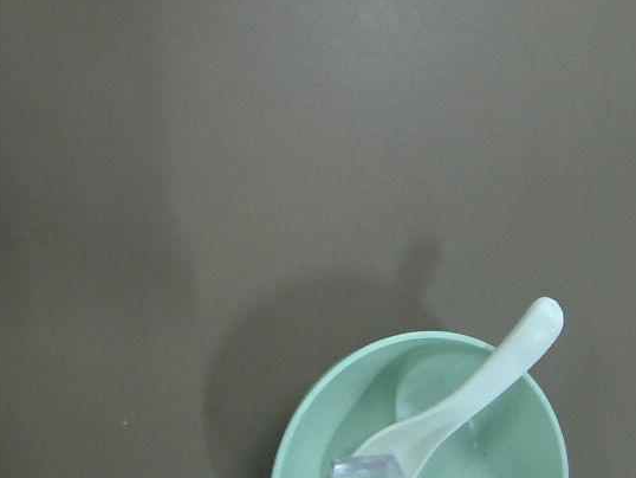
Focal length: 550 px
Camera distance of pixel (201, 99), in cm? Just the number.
28.7
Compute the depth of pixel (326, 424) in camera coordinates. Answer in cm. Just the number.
26.7
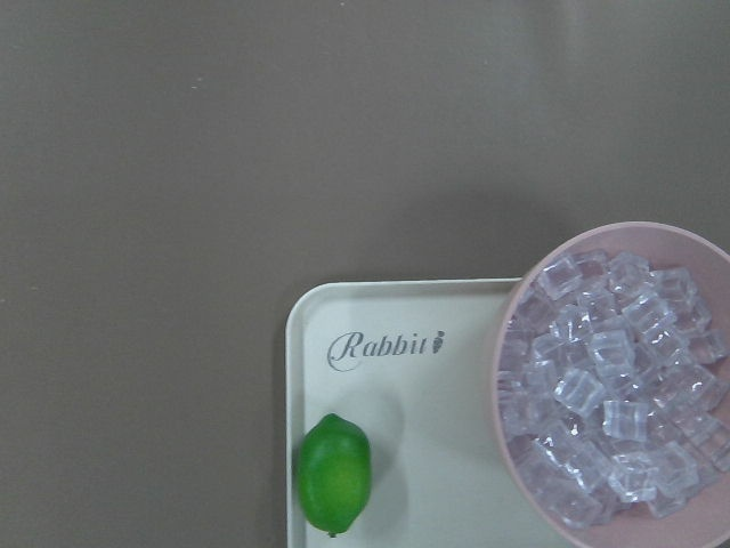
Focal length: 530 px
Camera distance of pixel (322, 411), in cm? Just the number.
37.7
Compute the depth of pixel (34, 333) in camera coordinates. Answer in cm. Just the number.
35.3
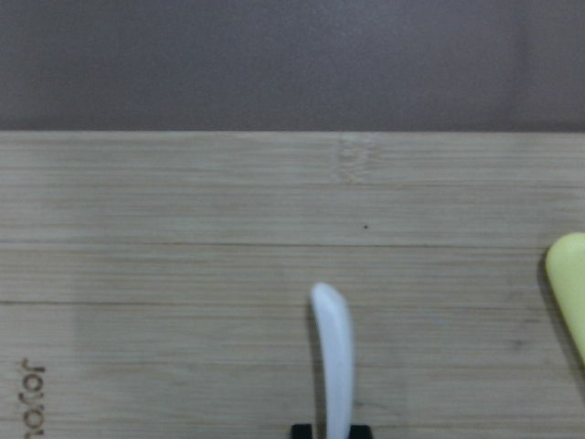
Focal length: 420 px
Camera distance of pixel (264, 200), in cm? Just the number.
15.5
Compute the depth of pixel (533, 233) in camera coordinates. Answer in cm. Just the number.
15.3
